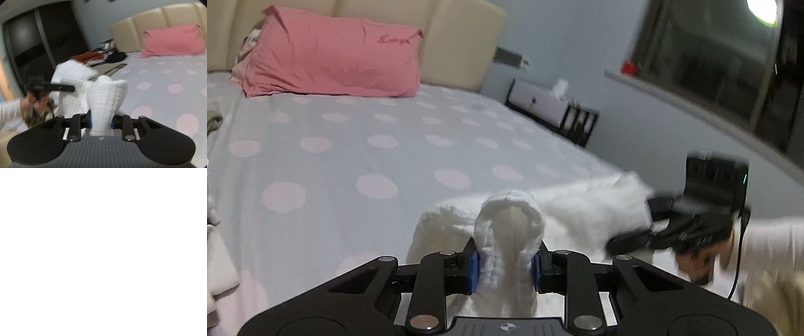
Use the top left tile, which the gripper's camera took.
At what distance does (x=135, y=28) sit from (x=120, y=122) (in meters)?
1.42

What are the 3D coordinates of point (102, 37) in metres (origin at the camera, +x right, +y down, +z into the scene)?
(0.034, -0.987, 1.768)

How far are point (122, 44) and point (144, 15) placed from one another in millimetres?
637

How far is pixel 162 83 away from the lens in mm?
317

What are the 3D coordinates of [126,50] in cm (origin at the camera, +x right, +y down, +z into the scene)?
(41.4, -58.3, 145.8)

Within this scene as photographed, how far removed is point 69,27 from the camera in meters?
1.72

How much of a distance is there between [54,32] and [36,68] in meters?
0.82

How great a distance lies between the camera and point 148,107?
246 mm

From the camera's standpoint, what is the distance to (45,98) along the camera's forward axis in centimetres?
28.9

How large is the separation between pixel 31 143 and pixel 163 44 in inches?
40.96

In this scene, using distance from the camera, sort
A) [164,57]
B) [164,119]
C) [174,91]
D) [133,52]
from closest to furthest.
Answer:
[164,119], [174,91], [164,57], [133,52]

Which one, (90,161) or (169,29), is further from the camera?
(169,29)

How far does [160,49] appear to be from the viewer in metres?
0.75

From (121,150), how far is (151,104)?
24.4 cm

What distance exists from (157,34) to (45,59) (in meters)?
1.81

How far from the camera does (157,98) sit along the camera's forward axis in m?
0.26

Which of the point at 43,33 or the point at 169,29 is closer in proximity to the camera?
the point at 169,29

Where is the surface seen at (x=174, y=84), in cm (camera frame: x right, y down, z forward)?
(27.0, -0.8, 27.6)

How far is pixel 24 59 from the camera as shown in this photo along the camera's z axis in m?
1.32

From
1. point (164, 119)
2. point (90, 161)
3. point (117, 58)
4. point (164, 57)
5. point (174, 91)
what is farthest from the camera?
point (117, 58)

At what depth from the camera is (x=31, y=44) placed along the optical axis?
1.36m

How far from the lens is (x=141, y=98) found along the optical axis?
30.0 centimetres

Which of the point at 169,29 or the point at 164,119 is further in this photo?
the point at 169,29
